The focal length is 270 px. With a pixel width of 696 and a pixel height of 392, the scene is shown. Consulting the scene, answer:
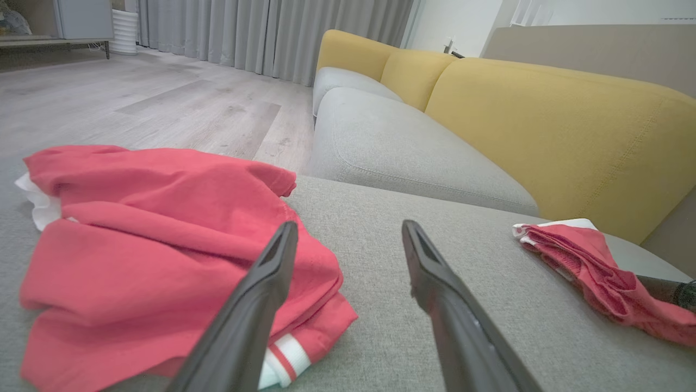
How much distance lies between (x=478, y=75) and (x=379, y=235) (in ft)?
3.90

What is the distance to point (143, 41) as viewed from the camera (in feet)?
9.25

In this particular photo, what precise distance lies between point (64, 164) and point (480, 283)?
34.6 cm

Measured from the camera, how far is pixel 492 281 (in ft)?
0.81

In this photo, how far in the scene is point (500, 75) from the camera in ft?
3.31

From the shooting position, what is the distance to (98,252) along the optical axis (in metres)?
0.13

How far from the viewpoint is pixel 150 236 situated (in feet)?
0.48

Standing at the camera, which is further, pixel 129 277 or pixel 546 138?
pixel 546 138

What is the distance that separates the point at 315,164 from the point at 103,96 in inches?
58.06

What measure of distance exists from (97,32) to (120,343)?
2.81 metres

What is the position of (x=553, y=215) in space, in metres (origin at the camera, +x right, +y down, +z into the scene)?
(0.542, 0.018, 0.691)

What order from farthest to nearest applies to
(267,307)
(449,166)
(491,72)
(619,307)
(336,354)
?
(491,72)
(449,166)
(619,307)
(336,354)
(267,307)

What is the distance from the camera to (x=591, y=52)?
97.0 centimetres

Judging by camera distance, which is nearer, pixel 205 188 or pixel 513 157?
pixel 205 188

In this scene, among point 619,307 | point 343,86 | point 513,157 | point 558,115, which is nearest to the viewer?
point 619,307

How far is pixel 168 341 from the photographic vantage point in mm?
120

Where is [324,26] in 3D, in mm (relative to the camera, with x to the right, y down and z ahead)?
(-278, -2084, 3001)

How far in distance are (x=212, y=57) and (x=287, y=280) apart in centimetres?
374.2

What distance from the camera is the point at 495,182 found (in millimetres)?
651

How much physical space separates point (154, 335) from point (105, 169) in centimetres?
12.6

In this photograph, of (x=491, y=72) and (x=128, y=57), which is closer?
(x=491, y=72)

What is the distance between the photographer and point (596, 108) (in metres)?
0.64

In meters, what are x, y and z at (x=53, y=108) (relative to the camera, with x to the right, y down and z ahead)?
(-1.323, -0.448, 1.112)
